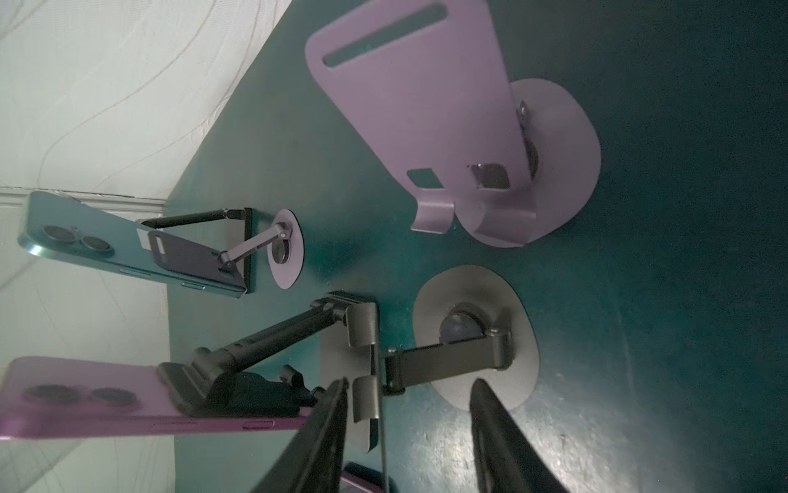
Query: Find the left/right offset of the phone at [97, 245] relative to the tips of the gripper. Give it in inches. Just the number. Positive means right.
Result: -8.4
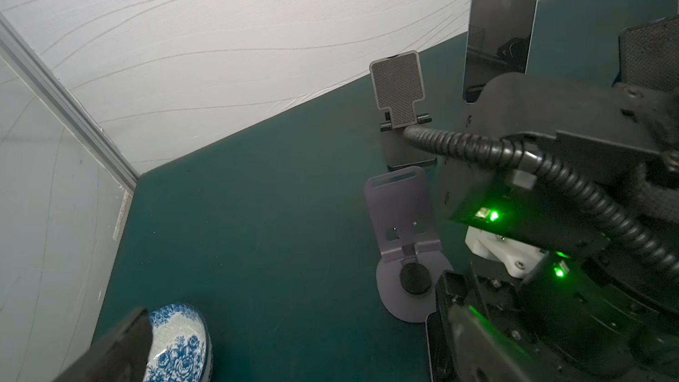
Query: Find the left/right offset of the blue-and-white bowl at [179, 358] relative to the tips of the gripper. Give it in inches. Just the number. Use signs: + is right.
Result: -5.3
